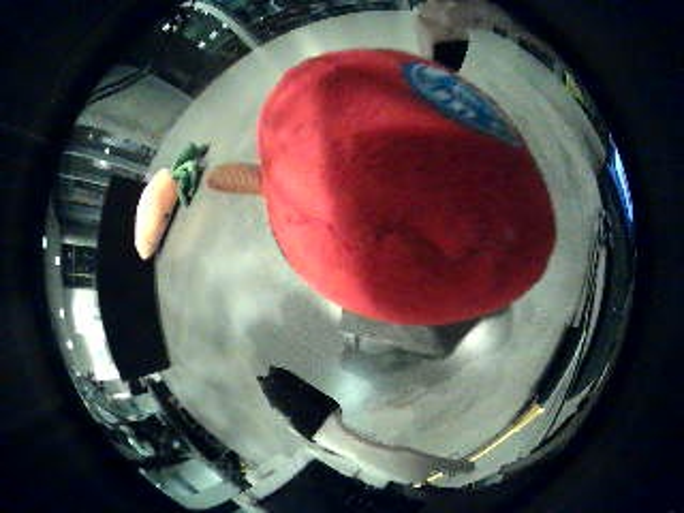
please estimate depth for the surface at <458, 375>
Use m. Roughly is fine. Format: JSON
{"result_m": 0.06}
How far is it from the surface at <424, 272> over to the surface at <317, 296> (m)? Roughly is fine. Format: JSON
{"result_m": 0.08}
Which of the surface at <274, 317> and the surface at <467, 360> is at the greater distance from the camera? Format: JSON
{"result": "surface at <274, 317>"}
